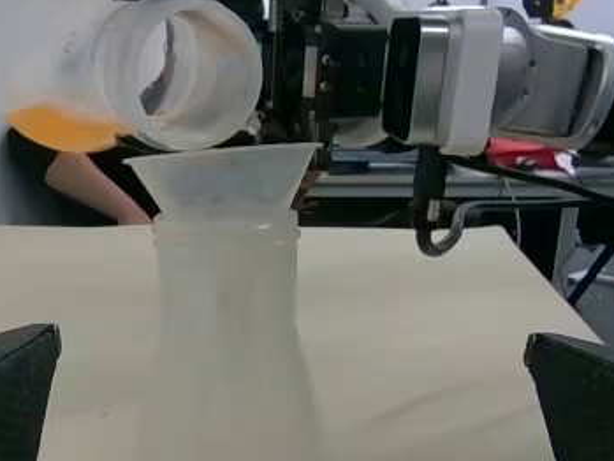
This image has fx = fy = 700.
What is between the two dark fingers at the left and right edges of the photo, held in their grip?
Nothing, they aren't gripping anything

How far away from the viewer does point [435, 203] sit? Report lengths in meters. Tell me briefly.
Somewhere near 0.31 metres.

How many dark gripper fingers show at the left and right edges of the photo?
Two

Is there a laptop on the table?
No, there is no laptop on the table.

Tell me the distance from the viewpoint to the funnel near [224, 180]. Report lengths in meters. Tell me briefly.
It's roughly 0.19 metres from the lens.

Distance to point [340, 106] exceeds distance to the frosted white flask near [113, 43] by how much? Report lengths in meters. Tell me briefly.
By about 0.03 metres.

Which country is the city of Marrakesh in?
Morocco

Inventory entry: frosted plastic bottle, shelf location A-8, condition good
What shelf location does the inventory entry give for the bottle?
A-8

